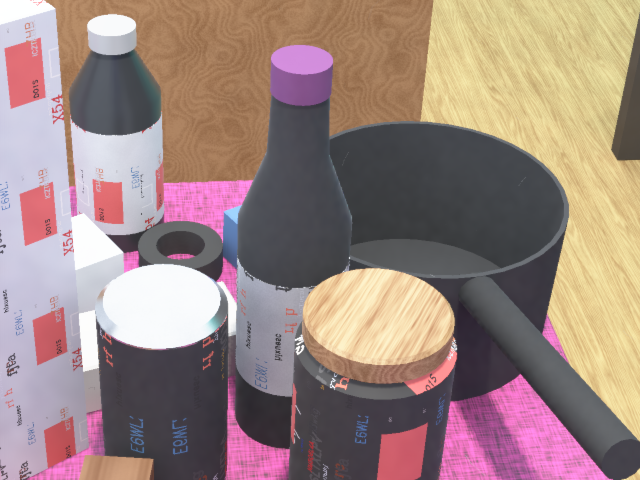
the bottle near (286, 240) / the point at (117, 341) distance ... 0.098 m
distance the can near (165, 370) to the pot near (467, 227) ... 0.317 m
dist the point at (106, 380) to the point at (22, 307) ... 0.055 m
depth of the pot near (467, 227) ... 0.886 m
